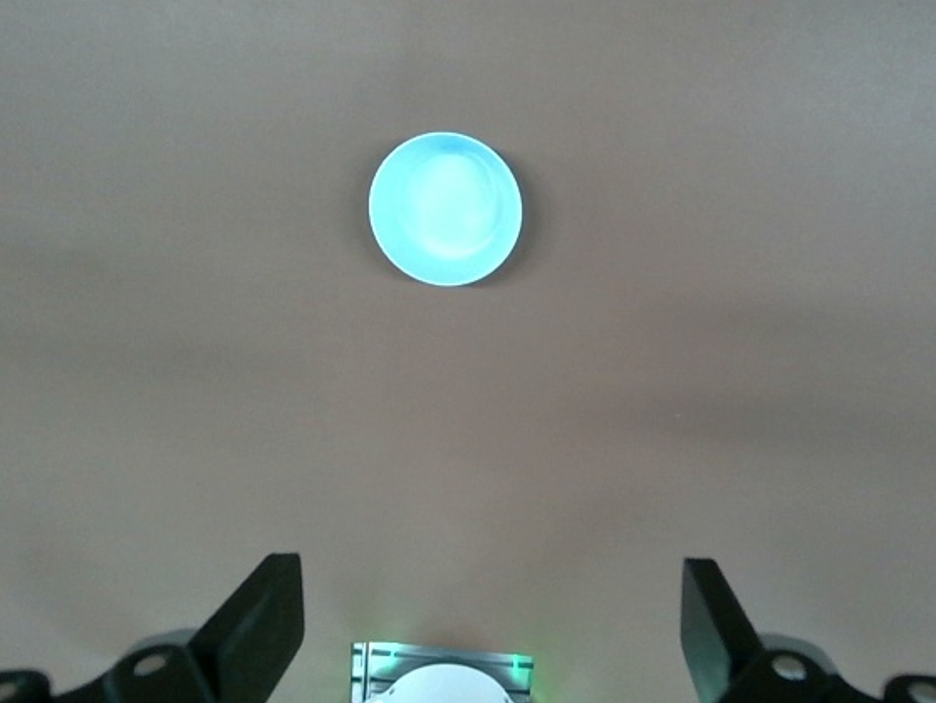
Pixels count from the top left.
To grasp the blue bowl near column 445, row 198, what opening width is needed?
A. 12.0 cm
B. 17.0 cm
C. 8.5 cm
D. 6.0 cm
A.
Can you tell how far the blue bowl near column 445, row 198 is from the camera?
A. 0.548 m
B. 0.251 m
A.
